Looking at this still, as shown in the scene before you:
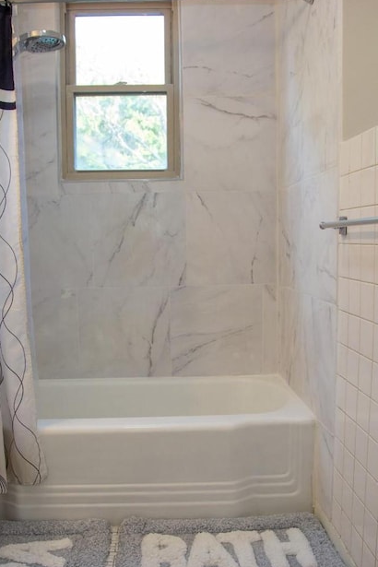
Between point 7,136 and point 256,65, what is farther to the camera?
point 256,65

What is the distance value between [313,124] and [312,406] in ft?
3.84

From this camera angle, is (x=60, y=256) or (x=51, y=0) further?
(x=60, y=256)

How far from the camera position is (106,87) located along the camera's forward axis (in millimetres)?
2772

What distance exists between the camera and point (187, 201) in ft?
9.13

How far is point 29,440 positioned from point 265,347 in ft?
4.46

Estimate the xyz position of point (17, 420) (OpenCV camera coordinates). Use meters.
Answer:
(-0.68, 0.55, 2.07)

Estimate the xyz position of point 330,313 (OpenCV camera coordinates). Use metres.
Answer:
(0.53, 0.11, 2.00)

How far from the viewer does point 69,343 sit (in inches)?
111

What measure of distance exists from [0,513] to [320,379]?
144cm

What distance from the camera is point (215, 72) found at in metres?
2.75

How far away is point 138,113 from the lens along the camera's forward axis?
2.80 m

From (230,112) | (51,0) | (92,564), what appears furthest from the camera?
(230,112)

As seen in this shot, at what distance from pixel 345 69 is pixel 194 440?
1487 millimetres

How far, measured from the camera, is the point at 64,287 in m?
2.79

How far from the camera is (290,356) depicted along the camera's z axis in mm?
2612

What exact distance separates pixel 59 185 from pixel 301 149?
124 centimetres

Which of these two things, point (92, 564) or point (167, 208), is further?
point (167, 208)

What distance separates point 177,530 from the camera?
2029 mm

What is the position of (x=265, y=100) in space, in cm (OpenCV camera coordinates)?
(40, -95, 278)

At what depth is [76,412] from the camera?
2751 millimetres

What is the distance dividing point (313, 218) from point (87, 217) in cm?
120

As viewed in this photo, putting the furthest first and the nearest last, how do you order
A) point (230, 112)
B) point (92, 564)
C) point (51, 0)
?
point (230, 112) → point (51, 0) → point (92, 564)
